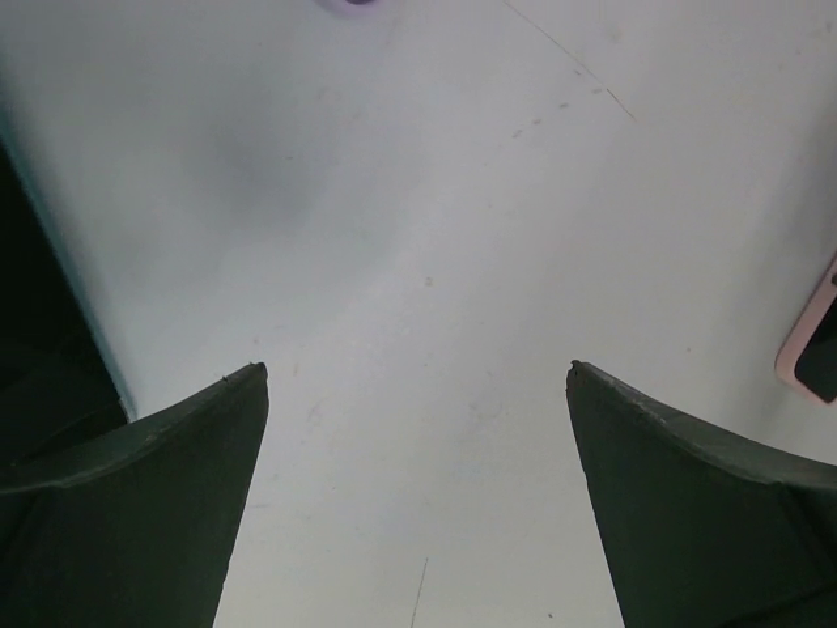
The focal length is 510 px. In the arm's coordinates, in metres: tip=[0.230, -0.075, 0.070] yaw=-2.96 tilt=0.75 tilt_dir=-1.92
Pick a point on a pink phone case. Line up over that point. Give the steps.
Pink phone case: pixel (786, 369)
Spot straight below the gripper: (350, 320)
Gap right in the image ≈ 0.298 m
Gap up in the image ≈ -0.070 m
Image right, in the arm's axes = (cos(yaw), sin(yaw)) = (cos(-2.96), sin(-2.96)) = (-0.984, -0.181)
Image up, in the arm's axes = (-sin(yaw), cos(yaw)) = (0.181, -0.984)
Move = gap right · image right + gap up · image up = 0.298 · (-0.984, -0.181) + (-0.070) · (0.181, -0.984) = (-0.306, 0.015) m
Target = tip + move = (0.230, -0.075) + (-0.306, 0.015) = (-0.076, -0.060) m
Distance to move = √((-0.306)² + 0.015²) = 0.306 m
Already lined up (within 0.02 m)? 0.306 ≥ 0.02, so no
